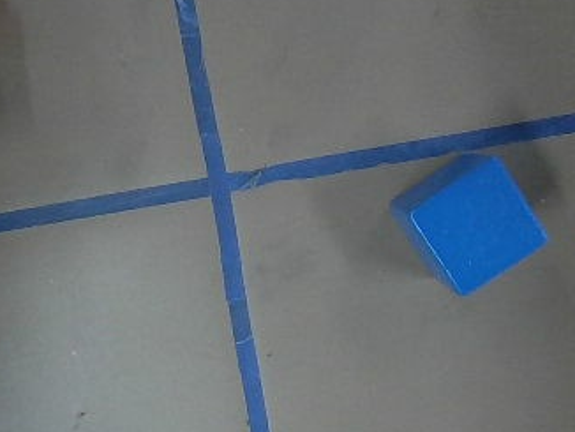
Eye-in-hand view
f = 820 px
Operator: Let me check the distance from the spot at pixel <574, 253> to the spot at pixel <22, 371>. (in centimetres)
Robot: 30.0cm
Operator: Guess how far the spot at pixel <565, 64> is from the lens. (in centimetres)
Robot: 43.4cm
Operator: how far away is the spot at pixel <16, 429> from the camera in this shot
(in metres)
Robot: 0.431m
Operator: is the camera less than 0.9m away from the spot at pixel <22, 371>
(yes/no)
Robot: yes
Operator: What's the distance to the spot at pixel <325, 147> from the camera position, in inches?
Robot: 16.9in
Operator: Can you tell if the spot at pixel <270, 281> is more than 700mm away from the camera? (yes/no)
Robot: no
